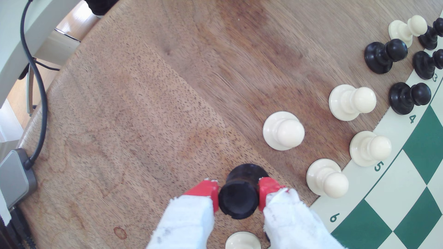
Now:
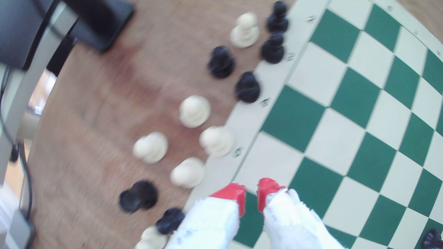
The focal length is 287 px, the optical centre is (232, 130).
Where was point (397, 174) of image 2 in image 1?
out of view
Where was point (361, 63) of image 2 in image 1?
out of view
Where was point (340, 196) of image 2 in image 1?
[430, 234]
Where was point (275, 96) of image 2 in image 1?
[422, 115]
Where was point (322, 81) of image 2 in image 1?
out of view
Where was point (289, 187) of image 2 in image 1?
[402, 218]
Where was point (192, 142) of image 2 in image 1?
[332, 140]
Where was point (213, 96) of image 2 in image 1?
hidden
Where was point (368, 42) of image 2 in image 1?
out of view
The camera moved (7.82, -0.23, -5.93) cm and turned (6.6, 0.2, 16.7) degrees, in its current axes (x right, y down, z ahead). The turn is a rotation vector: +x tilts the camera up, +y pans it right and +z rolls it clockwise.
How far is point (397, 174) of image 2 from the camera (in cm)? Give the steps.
In image 1: out of view, so can't triangulate
Depth by eye: about 18.8 cm
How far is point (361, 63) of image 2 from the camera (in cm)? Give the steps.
In image 1: out of view, so can't triangulate
Depth by eye: about 19.3 cm
